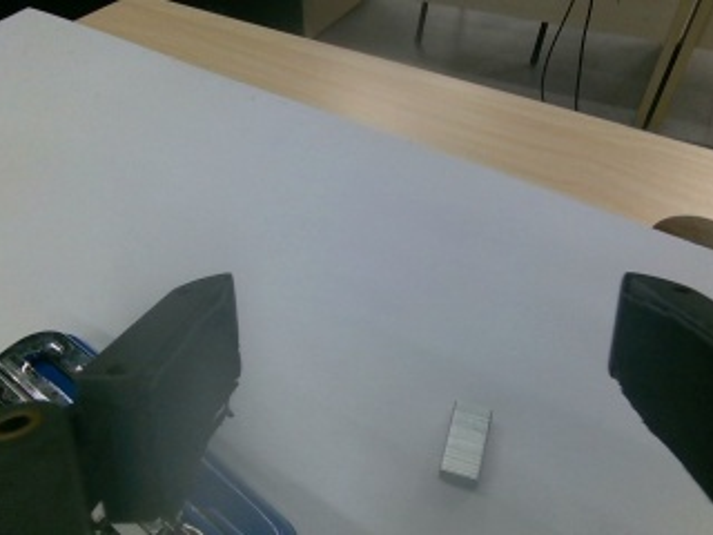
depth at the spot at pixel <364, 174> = 25 centimeters.
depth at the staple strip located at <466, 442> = 15 centimeters.
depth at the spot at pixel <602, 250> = 20 centimeters.
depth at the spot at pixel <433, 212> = 23 centimeters.
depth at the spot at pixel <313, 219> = 23 centimeters.
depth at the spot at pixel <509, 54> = 136 centimeters.
